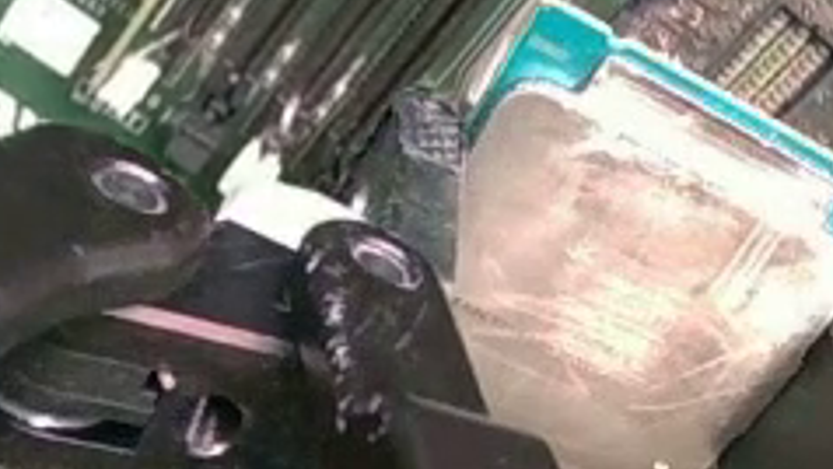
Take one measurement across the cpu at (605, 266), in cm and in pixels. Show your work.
Physical size ≈ 4.1 cm
Endpoints: (459, 182), (787, 371)
Size in pixels = √((787 − 459)² + (371 − 182)²) = 379 px
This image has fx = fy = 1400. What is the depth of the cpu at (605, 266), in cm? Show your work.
Depth = focal length × physical size ÷ size in pixels = 1400 × 4.1 ÷ 379 = 15.1 cm
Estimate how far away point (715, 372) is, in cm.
14.9
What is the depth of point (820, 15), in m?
0.217
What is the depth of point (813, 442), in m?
0.142
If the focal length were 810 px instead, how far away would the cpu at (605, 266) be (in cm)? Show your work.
Depth = focal length × physical size ÷ size in pixels = 810 × 4.1 ÷ 379 = 8.8 cm
